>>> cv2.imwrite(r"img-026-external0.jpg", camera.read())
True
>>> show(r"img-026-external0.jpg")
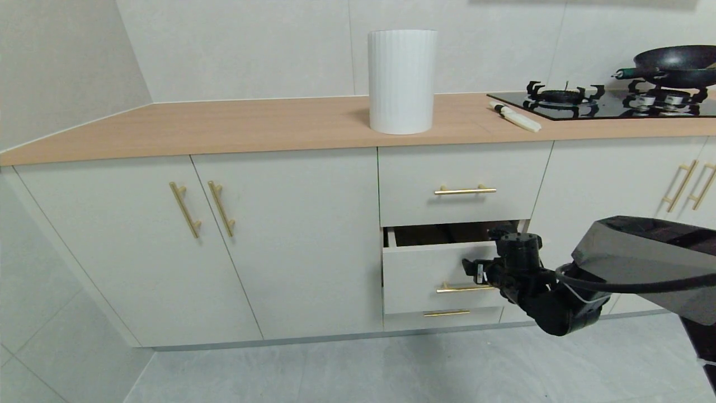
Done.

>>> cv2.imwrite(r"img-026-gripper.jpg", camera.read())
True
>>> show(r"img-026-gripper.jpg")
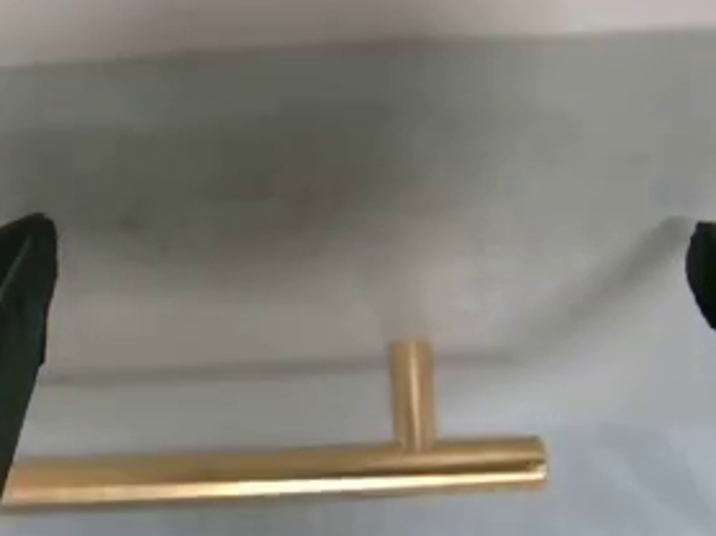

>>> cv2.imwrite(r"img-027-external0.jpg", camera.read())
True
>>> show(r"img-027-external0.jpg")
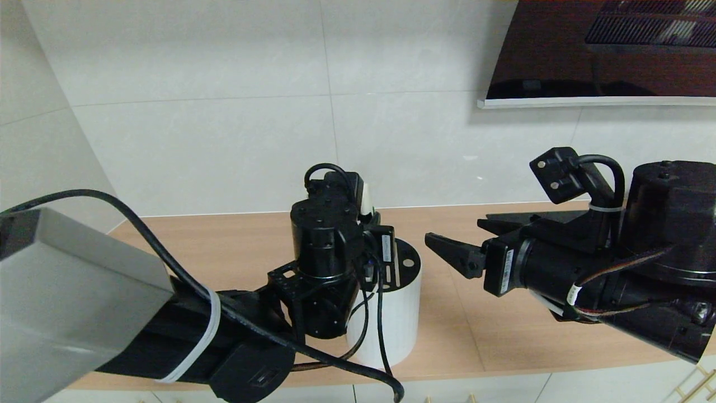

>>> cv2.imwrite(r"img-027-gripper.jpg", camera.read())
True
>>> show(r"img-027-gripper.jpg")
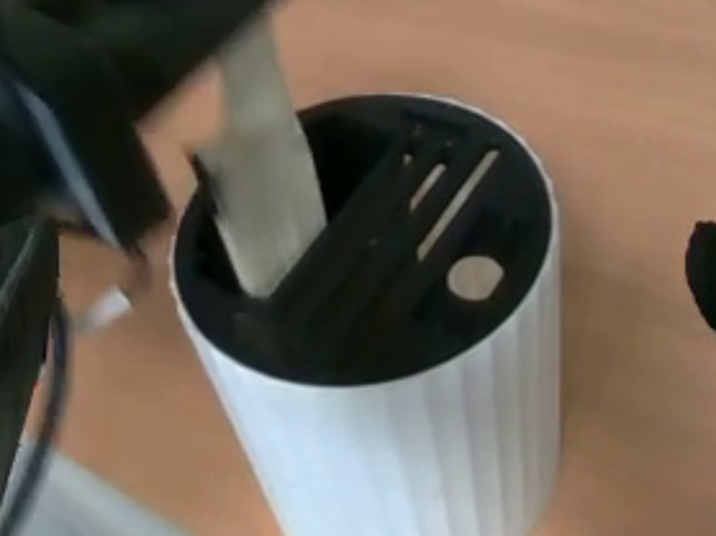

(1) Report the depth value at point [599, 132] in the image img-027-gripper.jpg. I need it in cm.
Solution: 60.9 cm
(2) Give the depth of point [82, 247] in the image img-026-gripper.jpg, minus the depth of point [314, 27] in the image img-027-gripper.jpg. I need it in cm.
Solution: -59.7 cm
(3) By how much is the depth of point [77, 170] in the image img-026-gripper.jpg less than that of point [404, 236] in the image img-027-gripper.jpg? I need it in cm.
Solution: 19.6 cm
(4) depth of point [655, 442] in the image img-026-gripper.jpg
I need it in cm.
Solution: 25.9 cm
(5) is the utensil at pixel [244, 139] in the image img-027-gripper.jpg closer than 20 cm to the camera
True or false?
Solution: false
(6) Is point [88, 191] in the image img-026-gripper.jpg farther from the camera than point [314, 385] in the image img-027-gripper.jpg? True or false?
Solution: false
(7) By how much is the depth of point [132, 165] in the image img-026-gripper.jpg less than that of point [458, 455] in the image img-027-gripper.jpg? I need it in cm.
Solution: 19.7 cm
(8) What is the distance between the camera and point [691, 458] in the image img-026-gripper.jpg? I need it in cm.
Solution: 25.7 cm
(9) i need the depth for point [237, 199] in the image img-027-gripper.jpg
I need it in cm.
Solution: 30.0 cm
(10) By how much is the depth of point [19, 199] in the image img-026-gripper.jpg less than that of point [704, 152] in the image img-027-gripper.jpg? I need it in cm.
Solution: 45.6 cm
